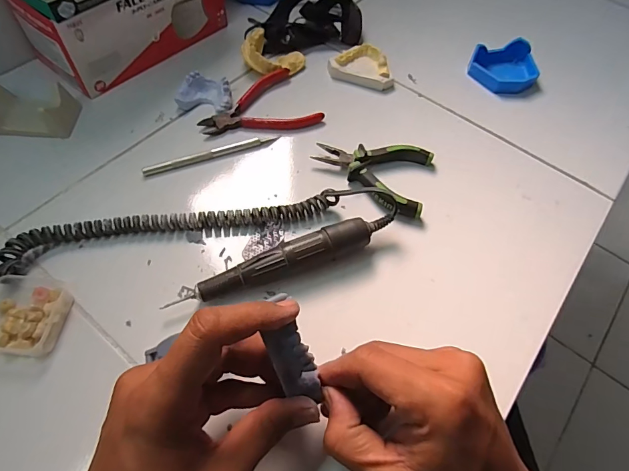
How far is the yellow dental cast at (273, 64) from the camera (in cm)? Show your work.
Opposite edges: (246, 36), (300, 71)
Physical size across the line of sight ≈ 7.6 cm
Size in pixels = √((300 − 246)² + (71 − 36)²) = 64 px
Focal length ≈ 400 px
Distance = focal length × physical size / size in pixels = 400 × 7.6 / 64 = 47.5 cm
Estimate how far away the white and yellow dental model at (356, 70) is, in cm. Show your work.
Opposite edges: (328, 62), (393, 80)
Physical size across the line of sight ≈ 8.1 cm
Size in pixels = √((393 − 328)² + (80 − 62)²) = 67 px
Distance = focal length × physical size / size in pixels = 400 × 8.1 / 67 = 48.4 cm
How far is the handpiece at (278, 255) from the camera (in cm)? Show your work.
Opposite edges: (160, 308), (392, 219)
Physical size across the line of sight ≈ 20.2 cm
Size in pixels = √((392 − 160)² + (308 − 219)²) = 248 px
Distance = focal length × physical size / size in pixels = 400 × 20.2 / 248 = 32.6 cm
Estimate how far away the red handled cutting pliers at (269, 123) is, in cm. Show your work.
Opposite edges: (202, 133), (288, 71)
Physical size across the line of sight ≈ 11.4 cm
Size in pixels = √((288 − 202)² + (133 − 71)²) = 106 px
Distance = focal length × physical size / size in pixels = 400 × 11.4 / 106 = 43.0 cm
